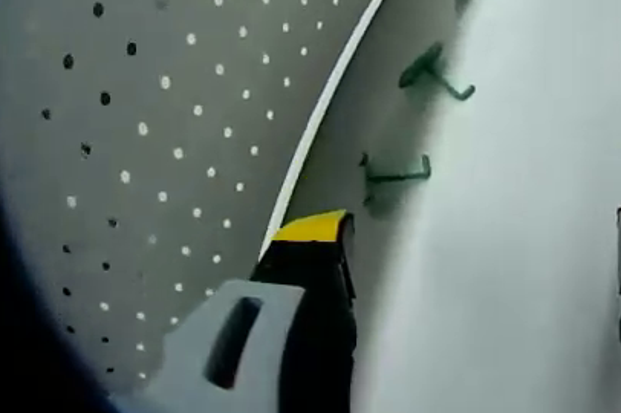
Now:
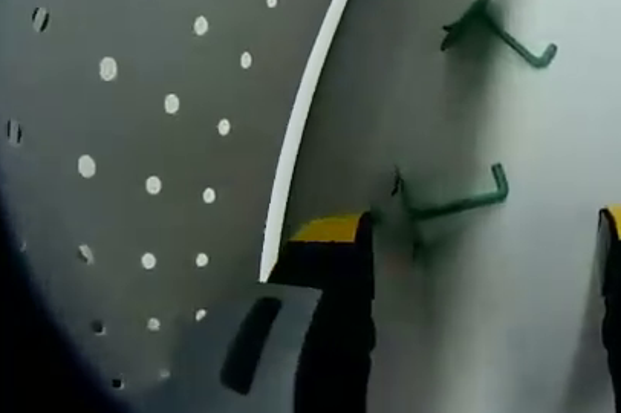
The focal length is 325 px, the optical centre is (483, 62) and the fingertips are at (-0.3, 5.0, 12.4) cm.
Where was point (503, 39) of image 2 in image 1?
[441, 83]
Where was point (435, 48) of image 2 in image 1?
[398, 87]
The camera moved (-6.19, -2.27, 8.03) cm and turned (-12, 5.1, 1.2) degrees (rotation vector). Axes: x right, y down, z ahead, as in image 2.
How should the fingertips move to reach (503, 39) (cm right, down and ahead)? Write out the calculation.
In image 1: (441, 83)
Lens distortion: small
Corrected for the turn = (441, 83) rotated by (12, -5.1, -1.2) degrees = (410, 16)
Disparity in x = 410 - 503 = -93 px
Pixels from centre = 410 - 483 = -73 px
Depth = (focal length · move right - pixels from centre · move ahead) / disparity = (325 · (-6.19) - (-73) · 8.03) / (-93) = (-2011.75 - (-586.19)) / (-93) = -1425.56 / (-93) = 15.3 cm
Right of the camera = (x - centre x) · depth / focal length = (503 - 483) · 15.3 / 325 = 0.9 cm
Down from the camera = (y - centre y) · depth / focal length = (39 - 62) · 15.3 / 325 = -1.1 cm
From the fingertips = (right, down, depth) - fingertips = (0.9, -1.1, 15.3) - (-0.3, 5.0, 12.4) = (1.2, -6.1, 2.9) cm
Between the fingers? no
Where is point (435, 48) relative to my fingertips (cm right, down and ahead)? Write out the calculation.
In image 1: (398, 87)
Lens distortion: small
Corrected for the turn = (398, 87) rotated by (12, -5.1, -1.2) degrees = (365, 20)
Disparity in x = 365 - 435 = -70 px
Pixels from centre = 365 - 483 = -118 px
Depth = (focal length · move right - pixels from centre · move ahead) / disparity = (325 · (-6.19) - (-118) · 8.03) / (-70) = (-2011.75 - (-947.54)) / (-70) = -1064.21 / (-70) = 15.2 cm
Right of the camera = (x - centre x) · depth / focal length = (435 - 483) · 15.2 / 325 = -2.2 cm
Down from the camera = (y - centre y) · depth / focal length = (48 - 62) · 15.2 / 325 = -0.7 cm
From the fingertips = (right, down, depth) - fingertips = (-2.2, -0.7, 15.2) - (-0.3, 5.0, 12.4) = (-1.9, -5.7, 2.8) cm
Between the fingers? no
